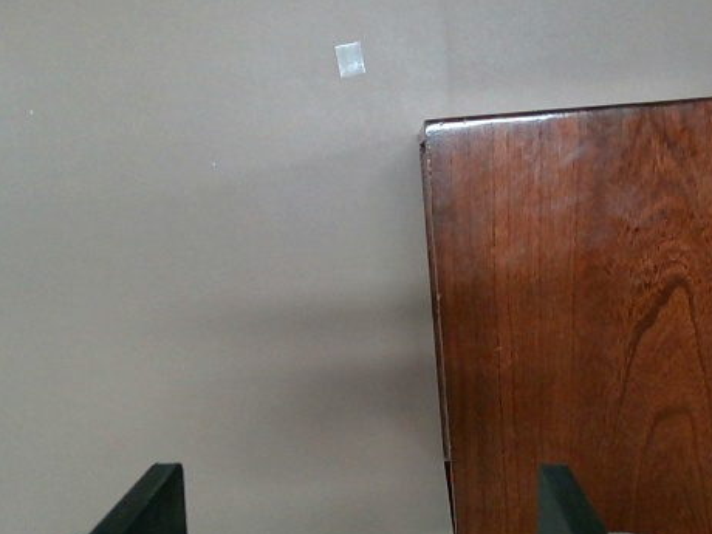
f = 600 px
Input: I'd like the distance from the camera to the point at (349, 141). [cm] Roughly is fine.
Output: 58 centimeters
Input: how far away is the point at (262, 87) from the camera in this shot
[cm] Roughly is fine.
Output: 58 centimeters
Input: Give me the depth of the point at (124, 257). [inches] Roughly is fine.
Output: 24 inches
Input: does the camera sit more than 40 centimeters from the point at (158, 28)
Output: yes
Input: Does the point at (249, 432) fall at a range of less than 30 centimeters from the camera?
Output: no
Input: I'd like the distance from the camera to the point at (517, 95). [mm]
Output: 561 millimeters
